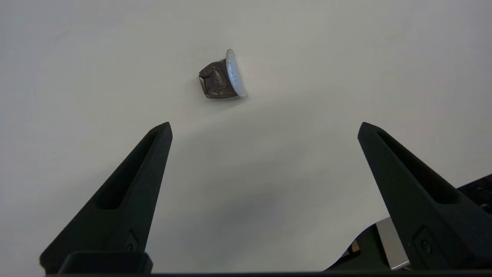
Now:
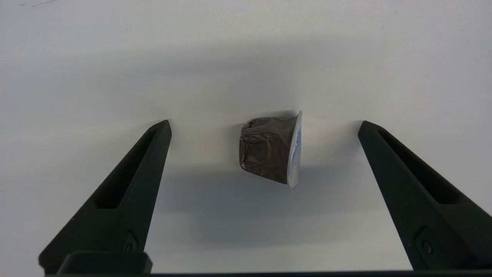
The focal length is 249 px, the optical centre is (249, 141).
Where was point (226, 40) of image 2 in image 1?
[174, 24]
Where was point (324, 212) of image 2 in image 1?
[280, 122]
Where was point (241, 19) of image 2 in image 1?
[179, 9]
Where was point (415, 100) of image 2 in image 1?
[305, 25]
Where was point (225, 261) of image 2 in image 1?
[224, 185]
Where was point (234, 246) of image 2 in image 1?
[226, 170]
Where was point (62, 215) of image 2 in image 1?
[98, 181]
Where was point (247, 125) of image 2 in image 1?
[201, 70]
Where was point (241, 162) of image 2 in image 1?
[205, 94]
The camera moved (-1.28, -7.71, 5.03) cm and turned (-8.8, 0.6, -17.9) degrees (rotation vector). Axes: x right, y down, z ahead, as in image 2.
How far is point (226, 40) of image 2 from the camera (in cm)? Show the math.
Same point in image 1: (174, 24)
Lens distortion: small
Without the rotation = (174, 24) rotated by (8.8, -0.6, 17.9) degrees = (214, -47)
Disparity in y = -47 - 40 = -87 px
Pixels from centre = -47 - 141 = -188 px
Depth = (focal length · move down - pixels from centre · move ahead) / disparity = (249 · (-7.71) - (-188) · 5.03) / (-87) = (-1919.79 - (-945.64)) / (-87) = -974.15 / (-87) = 11.2 cm
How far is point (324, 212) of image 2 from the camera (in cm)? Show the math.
Same point in image 1: (280, 122)
Lens distortion: small
Without the rotation = (280, 122) rotated by (8.8, -0.6, 17.9) degrees = (288, 94)
Disparity in y = 94 - 212 = -118 px
Pixels from centre = 94 - 141 = -47 px
Depth = (focal length · move down - pixels from centre · move ahead) / disparity = (249 · (-7.71) - (-47) · 5.03) / (-118) = (-1919.79 - (-236.41)) / (-118) = -1683.38 / (-118) = 14.3 cm
